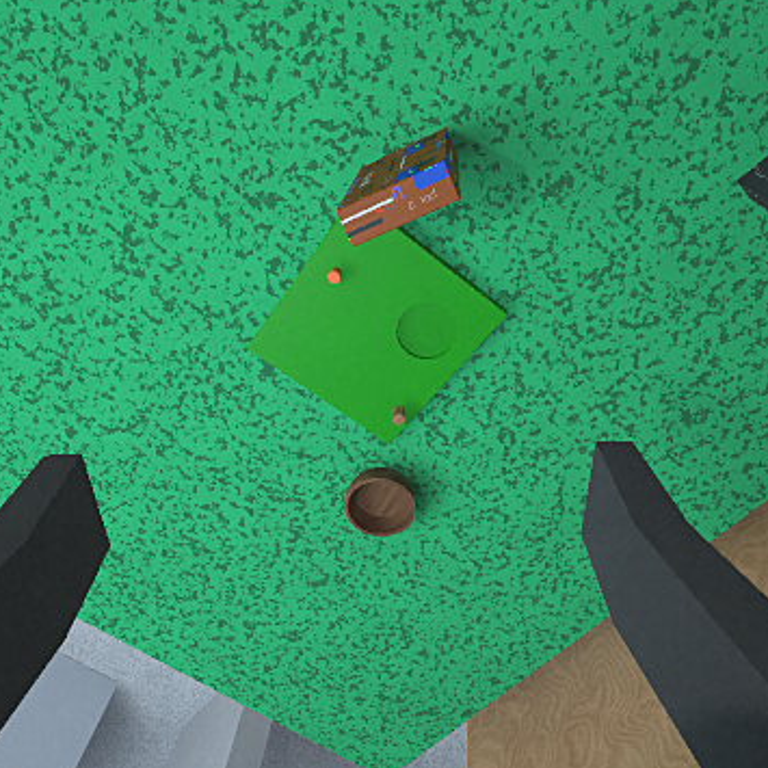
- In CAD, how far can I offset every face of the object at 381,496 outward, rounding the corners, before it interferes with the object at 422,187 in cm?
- Around 22.6 centimeters.
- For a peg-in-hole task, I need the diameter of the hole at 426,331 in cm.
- Around 4.7 centimeters.
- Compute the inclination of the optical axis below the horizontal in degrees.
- Around 63 deg.
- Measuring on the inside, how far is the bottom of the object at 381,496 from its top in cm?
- Around 2.1 centimeters.
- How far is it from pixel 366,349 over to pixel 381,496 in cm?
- Around 14.6 centimeters.
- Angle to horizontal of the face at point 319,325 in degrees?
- Around 0 deg.
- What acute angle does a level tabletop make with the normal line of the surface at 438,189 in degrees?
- Around 90 deg.
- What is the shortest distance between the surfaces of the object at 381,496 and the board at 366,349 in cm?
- Around 2.5 centimeters.
